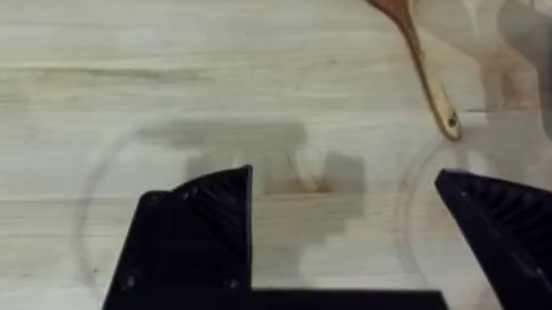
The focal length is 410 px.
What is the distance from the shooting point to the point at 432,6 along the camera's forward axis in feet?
1.589

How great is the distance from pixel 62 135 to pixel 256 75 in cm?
21.4

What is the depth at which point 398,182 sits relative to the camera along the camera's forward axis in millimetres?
468

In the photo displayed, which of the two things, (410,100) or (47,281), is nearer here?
(47,281)

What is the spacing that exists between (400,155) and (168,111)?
0.263 m

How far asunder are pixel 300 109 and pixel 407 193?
0.153 m

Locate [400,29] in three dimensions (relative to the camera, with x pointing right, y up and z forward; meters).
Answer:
(0.143, 0.144, 0.476)

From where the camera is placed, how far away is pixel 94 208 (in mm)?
417

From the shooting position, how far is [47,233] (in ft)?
1.341

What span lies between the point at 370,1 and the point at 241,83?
17.7 centimetres

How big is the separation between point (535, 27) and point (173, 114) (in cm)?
43.9

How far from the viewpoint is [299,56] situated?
45.7 cm

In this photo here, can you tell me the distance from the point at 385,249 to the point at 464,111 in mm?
184

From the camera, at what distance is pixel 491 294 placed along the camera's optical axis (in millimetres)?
478

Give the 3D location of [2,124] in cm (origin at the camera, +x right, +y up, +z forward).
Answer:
(-28.1, 3.2, 40.6)

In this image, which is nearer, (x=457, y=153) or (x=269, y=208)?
(x=269, y=208)

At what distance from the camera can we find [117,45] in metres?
0.427

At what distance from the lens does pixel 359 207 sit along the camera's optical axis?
460mm

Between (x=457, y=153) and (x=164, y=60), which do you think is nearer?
(x=164, y=60)

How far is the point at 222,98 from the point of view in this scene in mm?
441

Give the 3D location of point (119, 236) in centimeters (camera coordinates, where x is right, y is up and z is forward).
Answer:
(-16.2, -8.5, 41.9)
